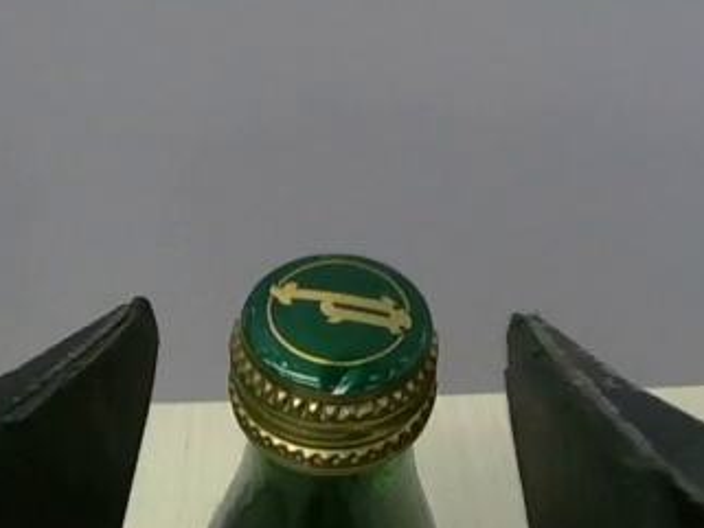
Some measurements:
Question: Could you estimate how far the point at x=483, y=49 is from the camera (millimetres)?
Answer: about 272 mm

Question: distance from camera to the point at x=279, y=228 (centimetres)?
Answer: about 31.2 cm

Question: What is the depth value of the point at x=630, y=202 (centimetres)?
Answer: about 31.3 cm

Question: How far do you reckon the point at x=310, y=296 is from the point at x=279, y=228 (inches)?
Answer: about 7.9 in

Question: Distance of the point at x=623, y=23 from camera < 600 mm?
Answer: yep

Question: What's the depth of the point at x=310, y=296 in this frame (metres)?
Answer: about 0.113 m

